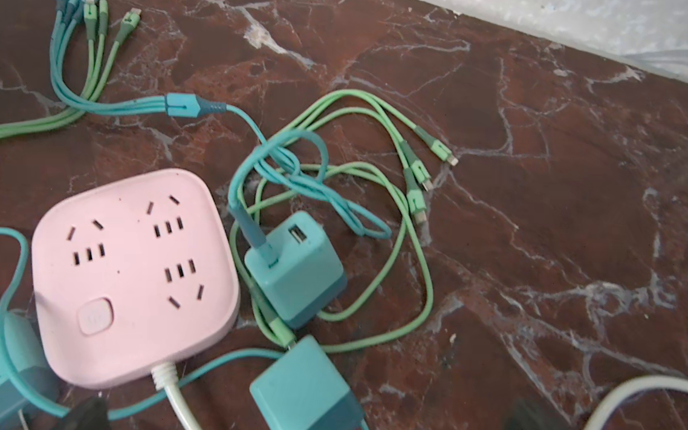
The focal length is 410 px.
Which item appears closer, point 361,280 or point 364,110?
point 361,280

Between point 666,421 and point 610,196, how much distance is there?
0.14m

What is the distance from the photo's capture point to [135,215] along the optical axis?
0.22 m

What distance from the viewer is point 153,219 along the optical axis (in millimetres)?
220

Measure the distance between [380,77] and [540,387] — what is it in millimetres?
229

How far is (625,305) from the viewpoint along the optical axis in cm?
29.5

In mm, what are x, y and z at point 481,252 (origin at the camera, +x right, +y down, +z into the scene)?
(90, 23, 289)

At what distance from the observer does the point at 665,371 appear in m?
0.28

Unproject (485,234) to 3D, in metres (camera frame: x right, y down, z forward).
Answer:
(0.095, 0.012, 0.295)

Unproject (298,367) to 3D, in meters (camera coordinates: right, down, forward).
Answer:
(-0.024, 0.071, 0.209)

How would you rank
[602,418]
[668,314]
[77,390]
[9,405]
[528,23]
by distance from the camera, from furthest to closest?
[528,23] → [668,314] → [602,418] → [77,390] → [9,405]

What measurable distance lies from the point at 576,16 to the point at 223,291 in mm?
410

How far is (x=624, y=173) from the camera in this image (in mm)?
341

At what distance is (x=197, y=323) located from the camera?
20.5 centimetres

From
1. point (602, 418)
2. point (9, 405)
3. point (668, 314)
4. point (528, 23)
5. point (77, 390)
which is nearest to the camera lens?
point (9, 405)

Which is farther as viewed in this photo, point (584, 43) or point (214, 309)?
point (584, 43)

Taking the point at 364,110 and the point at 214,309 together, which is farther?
the point at 364,110

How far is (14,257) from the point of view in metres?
0.23

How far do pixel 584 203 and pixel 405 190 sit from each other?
0.447 feet

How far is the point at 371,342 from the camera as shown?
0.815 feet

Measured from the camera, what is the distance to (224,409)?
8.68 inches

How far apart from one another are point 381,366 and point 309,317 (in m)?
0.05

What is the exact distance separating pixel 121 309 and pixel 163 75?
0.17 metres
